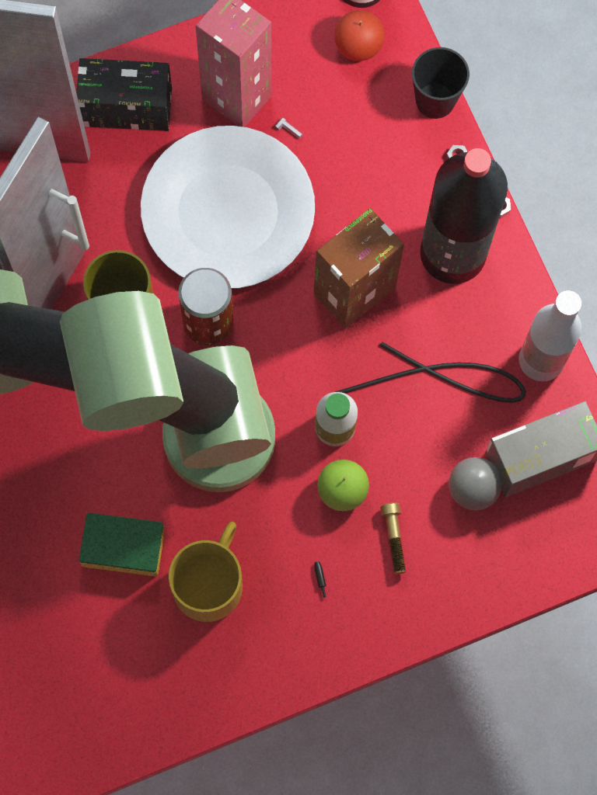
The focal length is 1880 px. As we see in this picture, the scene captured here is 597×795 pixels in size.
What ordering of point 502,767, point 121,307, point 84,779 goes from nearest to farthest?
point 121,307 < point 84,779 < point 502,767

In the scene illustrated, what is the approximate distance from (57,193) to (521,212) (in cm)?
118.9

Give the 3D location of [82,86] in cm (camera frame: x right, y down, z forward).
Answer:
(-28.1, -40.6, 245.4)

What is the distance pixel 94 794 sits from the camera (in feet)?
7.505

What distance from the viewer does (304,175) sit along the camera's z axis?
2.486 meters

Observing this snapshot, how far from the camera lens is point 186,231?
2.481m

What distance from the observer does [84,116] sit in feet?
8.166

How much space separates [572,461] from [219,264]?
20.73 inches

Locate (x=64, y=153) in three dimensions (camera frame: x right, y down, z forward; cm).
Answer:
(-31.0, -32.3, 248.8)

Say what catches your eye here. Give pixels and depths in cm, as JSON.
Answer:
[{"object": "ball", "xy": [475, 484], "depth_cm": 233.0}]

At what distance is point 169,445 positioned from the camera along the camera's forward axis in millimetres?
2370

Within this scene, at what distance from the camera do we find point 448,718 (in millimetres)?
2954

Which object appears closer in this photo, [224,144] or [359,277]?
[359,277]

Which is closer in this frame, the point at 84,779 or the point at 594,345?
the point at 84,779

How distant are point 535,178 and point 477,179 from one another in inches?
40.44

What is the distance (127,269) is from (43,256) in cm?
15.8

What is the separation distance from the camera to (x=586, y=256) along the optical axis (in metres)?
3.164

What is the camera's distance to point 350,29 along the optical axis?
250.1cm
